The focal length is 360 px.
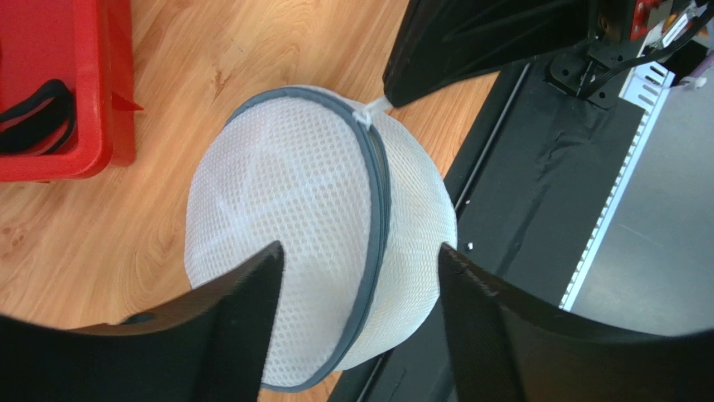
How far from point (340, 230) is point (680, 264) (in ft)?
1.162

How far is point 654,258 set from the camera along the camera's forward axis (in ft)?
1.090

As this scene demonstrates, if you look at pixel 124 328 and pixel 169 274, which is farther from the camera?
pixel 169 274

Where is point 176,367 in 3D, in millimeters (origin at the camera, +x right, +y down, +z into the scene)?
(-33, 29, 63)

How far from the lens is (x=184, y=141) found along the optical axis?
11.42 inches

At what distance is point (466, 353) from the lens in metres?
0.106

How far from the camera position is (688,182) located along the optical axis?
1.115 ft

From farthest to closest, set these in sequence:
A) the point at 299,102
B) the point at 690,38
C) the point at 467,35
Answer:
the point at 690,38
the point at 299,102
the point at 467,35

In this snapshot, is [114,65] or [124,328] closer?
[124,328]

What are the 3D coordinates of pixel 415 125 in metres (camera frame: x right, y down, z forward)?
(0.047, -0.069, 0.314)

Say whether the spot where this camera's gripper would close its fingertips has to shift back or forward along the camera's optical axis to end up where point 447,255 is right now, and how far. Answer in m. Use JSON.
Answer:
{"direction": "back", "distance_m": 0.018}

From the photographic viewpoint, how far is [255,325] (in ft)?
0.357

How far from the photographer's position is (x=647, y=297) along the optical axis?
12.99 inches

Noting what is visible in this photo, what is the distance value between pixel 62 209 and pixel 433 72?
29.7 centimetres

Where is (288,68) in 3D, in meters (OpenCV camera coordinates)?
(-0.062, -0.114, 0.303)

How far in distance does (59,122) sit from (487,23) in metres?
0.309

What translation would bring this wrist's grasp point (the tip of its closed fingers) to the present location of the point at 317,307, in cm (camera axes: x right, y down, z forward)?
(-2.0, 2.9, 1.7)

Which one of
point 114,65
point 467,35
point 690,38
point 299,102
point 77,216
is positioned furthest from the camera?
point 690,38

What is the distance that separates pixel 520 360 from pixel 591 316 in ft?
1.034

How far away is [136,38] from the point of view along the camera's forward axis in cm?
28.9

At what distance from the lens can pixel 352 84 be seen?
309mm

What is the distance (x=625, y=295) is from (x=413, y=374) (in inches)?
8.20

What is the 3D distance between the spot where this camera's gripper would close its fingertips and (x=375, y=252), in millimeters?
13

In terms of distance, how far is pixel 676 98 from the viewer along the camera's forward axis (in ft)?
1.124

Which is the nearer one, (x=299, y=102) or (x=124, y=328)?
(x=124, y=328)

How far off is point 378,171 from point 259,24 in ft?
0.698

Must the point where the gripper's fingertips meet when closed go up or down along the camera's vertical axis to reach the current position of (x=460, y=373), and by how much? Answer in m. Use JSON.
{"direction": "down", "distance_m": 0.034}
